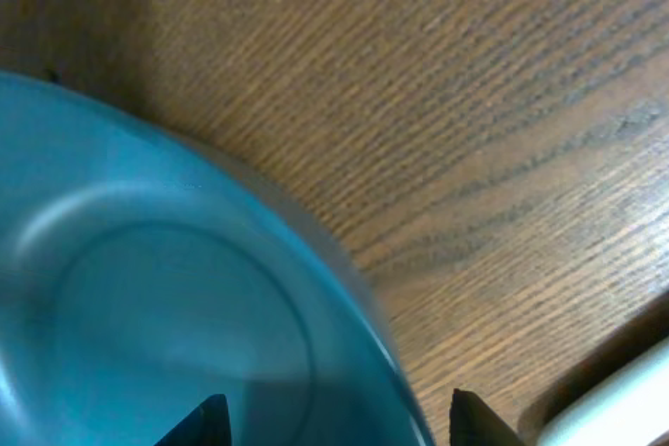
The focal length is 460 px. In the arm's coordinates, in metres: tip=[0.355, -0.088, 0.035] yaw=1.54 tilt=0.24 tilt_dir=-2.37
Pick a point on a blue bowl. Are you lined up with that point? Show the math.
Blue bowl: at (109, 293)
Spot straight below the gripper: (349, 347)
Error right in the image: about -0.077 m
Error up in the image: about 0.009 m
Image right, in the arm's axes = (cos(yaw), sin(yaw)) = (cos(1.54), sin(1.54)) = (0.031, 1.000)
Image up, in the arm's axes = (-sin(yaw), cos(yaw)) = (-1.000, 0.031)
Move = error right * image right + error up * image up = -0.077 * (0.031, 1.000) + 0.009 * (-1.000, 0.031) = (-0.011, -0.077) m
Goal = tip + move = (0.355, -0.088) + (-0.011, -0.077) = (0.344, -0.165) m
Distance to move = sqrt((-0.011)^2 + (-0.077)^2) = 0.078 m
Lined up (within 0.02 m)? 0.078 >= 0.02, so no
